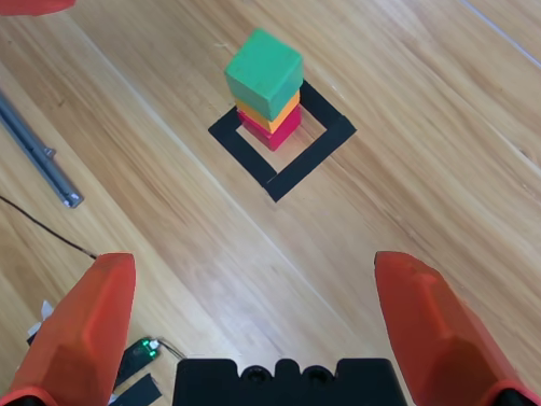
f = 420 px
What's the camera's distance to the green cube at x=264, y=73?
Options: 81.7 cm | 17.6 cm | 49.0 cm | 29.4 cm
29.4 cm

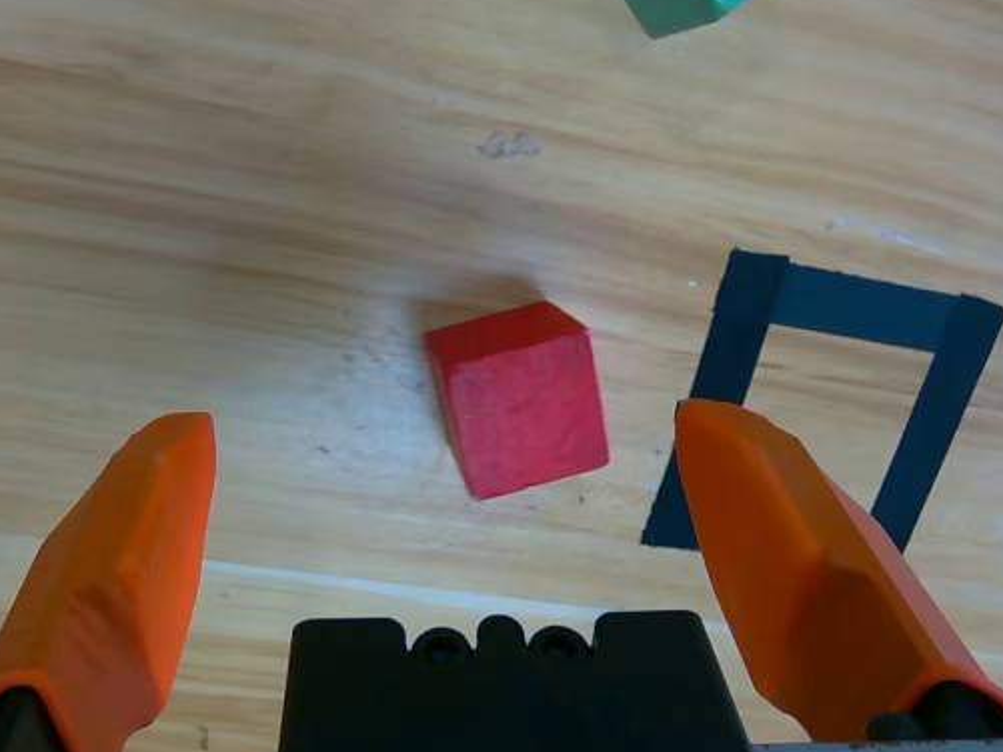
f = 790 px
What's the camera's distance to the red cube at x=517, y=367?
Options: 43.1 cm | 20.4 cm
20.4 cm

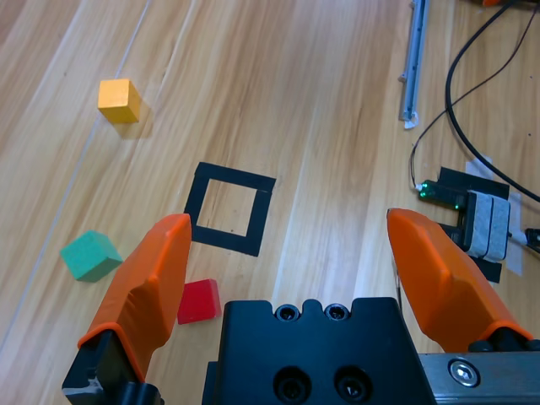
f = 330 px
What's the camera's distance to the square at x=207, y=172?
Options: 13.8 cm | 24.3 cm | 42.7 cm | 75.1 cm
42.7 cm

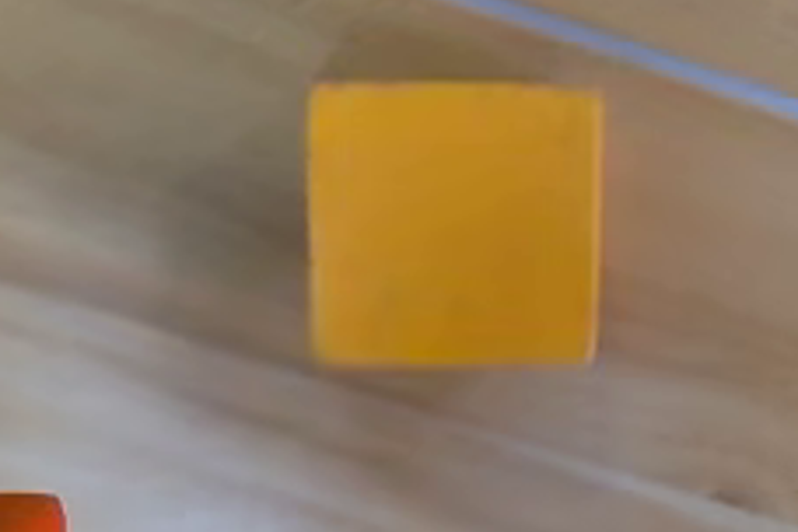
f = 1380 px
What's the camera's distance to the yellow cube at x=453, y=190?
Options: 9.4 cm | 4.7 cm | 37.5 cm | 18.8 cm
18.8 cm

